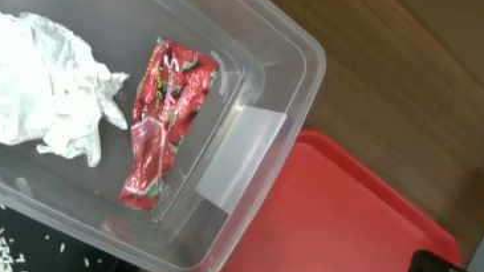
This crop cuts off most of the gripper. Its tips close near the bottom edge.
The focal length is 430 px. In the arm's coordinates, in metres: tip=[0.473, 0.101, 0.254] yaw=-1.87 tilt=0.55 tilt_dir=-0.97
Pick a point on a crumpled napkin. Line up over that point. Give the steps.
Crumpled napkin: at (16, 85)
Spot straight below the gripper: (83, 154)
Error right in the picture: about -0.044 m
Error up in the picture: about 0.047 m
Picture right, in the arm's axes = (cos(yaw), sin(yaw)) = (cos(-1.87), sin(-1.87)) = (-0.295, -0.956)
Picture up, in the arm's axes = (-sin(yaw), cos(yaw)) = (0.956, -0.295)
Move = error right * picture right + error up * picture up = -0.044 * (-0.295, -0.956) + 0.047 * (0.956, -0.295) = (0.058, 0.028) m
New position = tip + move = (0.473, 0.101) + (0.058, 0.028) = (0.531, 0.129) m
Length of the move = sqrt(0.058^2 + 0.028^2) = 0.064 m
Lined up to begin with (within 0.02 m)? 0.064 >= 0.02, so no
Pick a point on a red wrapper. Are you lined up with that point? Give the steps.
Red wrapper: at (163, 120)
Spot straight below the gripper: (83, 154)
Error right in the picture: about 0.065 m
Error up in the picture: about 0.023 m
Picture right, in the arm's axes = (cos(yaw), sin(yaw)) = (cos(-1.87), sin(-1.87)) = (-0.295, -0.956)
Picture up, in the arm's axes = (-sin(yaw), cos(yaw)) = (0.956, -0.295)
Move = error right * picture right + error up * picture up = 0.065 * (-0.295, -0.956) + 0.023 * (0.956, -0.295) = (0.003, -0.069) m
New position = tip + move = (0.473, 0.101) + (0.003, -0.069) = (0.476, 0.032) m
Length of the move = sqrt(0.003^2 + (-0.069)^2) = 0.069 m
Lined up (within 0.02 m)? 0.069 >= 0.02, so no
